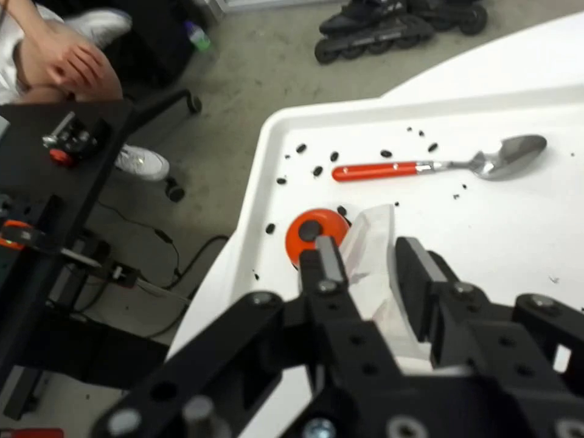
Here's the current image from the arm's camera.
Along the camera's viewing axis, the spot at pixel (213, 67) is 1.98 metres out.
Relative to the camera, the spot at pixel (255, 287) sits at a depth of 0.46 metres.
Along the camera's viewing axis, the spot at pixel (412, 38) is 1.49 metres out.
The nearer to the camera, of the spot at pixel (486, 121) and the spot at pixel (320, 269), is the spot at pixel (320, 269).
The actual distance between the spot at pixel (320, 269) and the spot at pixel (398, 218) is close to 0.31 metres.
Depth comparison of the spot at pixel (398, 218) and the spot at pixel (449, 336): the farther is the spot at pixel (398, 218).
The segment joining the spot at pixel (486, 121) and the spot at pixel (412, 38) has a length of 1.19 metres.
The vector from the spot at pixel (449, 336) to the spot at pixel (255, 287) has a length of 0.36 metres.
